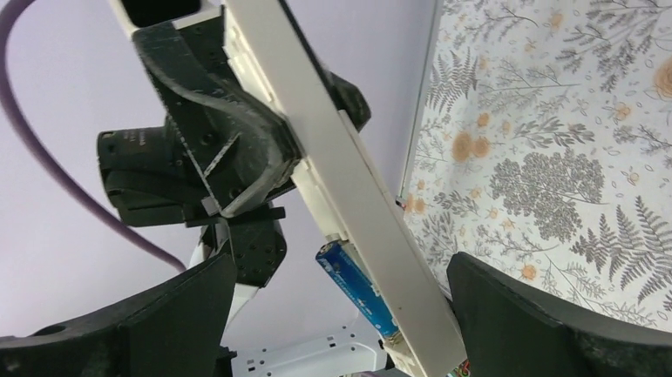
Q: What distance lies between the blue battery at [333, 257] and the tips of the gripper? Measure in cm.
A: 0.9 cm
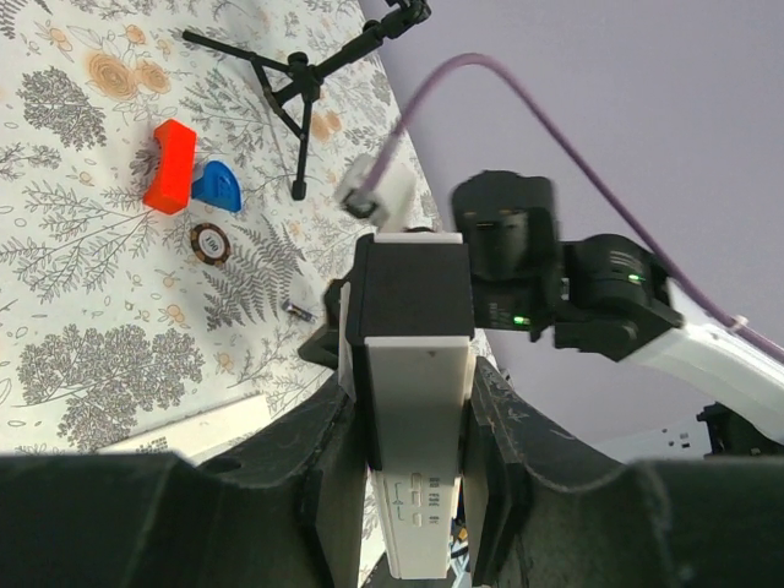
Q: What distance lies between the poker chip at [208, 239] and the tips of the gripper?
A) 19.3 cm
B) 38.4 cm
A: B
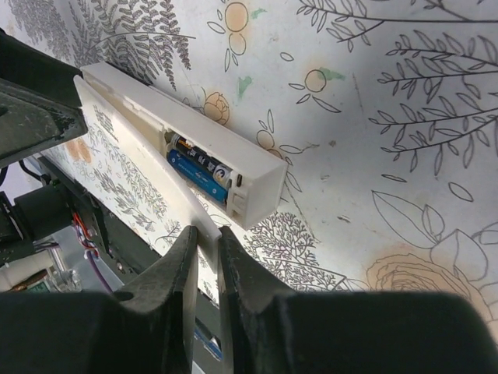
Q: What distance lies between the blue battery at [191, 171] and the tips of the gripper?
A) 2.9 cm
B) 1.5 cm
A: A
